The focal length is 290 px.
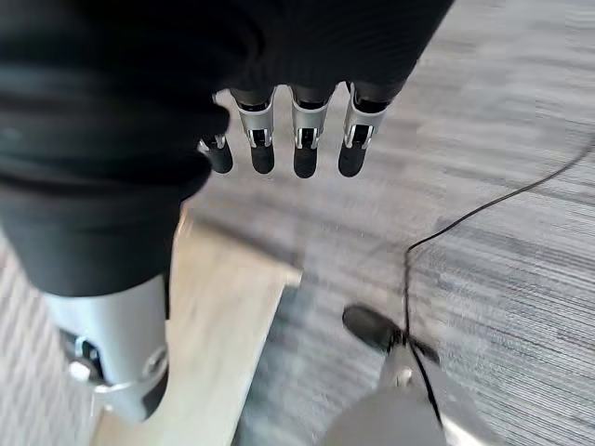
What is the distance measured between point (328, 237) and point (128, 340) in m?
0.571

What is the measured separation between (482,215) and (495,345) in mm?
228

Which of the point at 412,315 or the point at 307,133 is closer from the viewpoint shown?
the point at 307,133

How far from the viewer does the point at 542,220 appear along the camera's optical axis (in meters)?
0.514

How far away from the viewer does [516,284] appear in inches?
19.90

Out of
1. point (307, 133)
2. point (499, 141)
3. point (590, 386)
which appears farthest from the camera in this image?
point (499, 141)

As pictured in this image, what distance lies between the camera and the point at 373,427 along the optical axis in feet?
0.611

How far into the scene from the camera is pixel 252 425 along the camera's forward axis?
588mm

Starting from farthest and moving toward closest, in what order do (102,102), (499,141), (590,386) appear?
1. (499,141)
2. (590,386)
3. (102,102)

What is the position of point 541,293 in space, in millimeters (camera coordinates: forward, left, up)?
(492, -431, -95)

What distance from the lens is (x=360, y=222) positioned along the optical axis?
0.606 metres

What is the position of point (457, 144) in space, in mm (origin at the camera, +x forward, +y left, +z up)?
(580, -341, 181)

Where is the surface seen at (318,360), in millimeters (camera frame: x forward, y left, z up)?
(575, -67, -244)

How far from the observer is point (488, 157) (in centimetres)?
56.0

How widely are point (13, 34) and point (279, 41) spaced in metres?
0.050

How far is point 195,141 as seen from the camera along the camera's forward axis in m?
0.062

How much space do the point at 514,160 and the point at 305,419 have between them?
62.4 cm

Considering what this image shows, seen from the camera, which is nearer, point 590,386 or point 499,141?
point 590,386

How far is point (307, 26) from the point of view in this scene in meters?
0.065

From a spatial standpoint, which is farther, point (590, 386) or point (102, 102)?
point (590, 386)

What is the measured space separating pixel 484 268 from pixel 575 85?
1.273 ft

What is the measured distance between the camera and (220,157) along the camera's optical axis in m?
0.155
